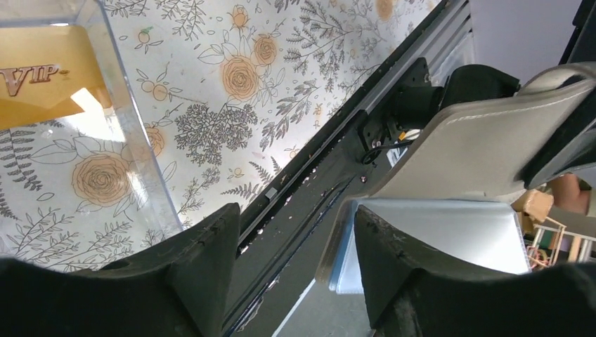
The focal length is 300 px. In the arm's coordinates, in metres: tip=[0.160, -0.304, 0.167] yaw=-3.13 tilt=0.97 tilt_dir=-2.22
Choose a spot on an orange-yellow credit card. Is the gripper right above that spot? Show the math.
Orange-yellow credit card: pixel (50, 74)
Going straight down, the gripper lands at: (177, 170)
Error right in the image ≈ -0.080 m
Error up in the image ≈ 0.073 m
Image right, in the arm's axes = (cos(yaw), sin(yaw)) = (cos(-3.13), sin(-3.13)) = (-1.000, -0.012)
Image up, in the arm's axes = (-sin(yaw), cos(yaw)) = (0.012, -1.000)
Move = error right × image right + error up × image up = -0.080 × (-1.000, -0.012) + 0.073 × (0.012, -1.000) = (0.081, -0.072) m
Target = tip + move = (0.160, -0.304) + (0.081, -0.072) = (0.241, -0.376) m
Length of the move = √(0.081² + (-0.072)²) = 0.108 m
Lined up (within 0.02 m)? 0.108 ≥ 0.02, so no
